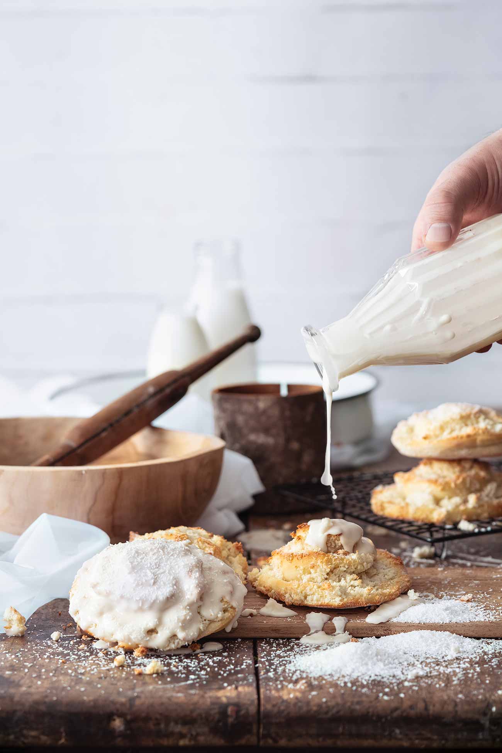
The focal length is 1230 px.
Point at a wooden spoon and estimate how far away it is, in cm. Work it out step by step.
Location: (135, 408)
Opposite edges: (31, 465), (257, 329)
Apparent span = sqrt((257 - 31)^2 + (465 - 329)^2) = 264 px
True span: about 21.5 cm
Distance = focal length * true span / apparent span = 1230 * 21.5 / 264 = 100.2 cm
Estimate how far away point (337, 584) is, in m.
0.82
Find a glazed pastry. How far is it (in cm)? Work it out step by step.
Location: (155, 594)
Opposite edges: (71, 597), (245, 592)
Apparent span = sqrt((245 - 71)^2 + (597 - 592)^2) = 174 px
True span: about 10.8 cm
Distance = focal length * true span / apparent span = 1230 * 10.8 / 174 = 76.3 cm
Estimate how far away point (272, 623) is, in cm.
79.0
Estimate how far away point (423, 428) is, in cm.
97.9
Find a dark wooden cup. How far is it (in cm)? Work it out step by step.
Location: (274, 428)
Opposite edges: (214, 391), (324, 460)
Apparent span = sqrt((324 - 214)^2 + (460 - 391)^2) = 130 px
True span: about 11.3 cm
Distance = focal length * true span / apparent span = 1230 * 11.3 / 130 = 106.9 cm
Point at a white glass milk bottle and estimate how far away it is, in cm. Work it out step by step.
Location: (222, 306)
Opposite edges: (211, 240), (236, 382)
Apparent span = sqrt((236 - 211)^2 + (382 - 240)^2) = 144 px
True span: about 15.8 cm
Distance = focal length * true span / apparent span = 1230 * 15.8 / 144 = 135.0 cm
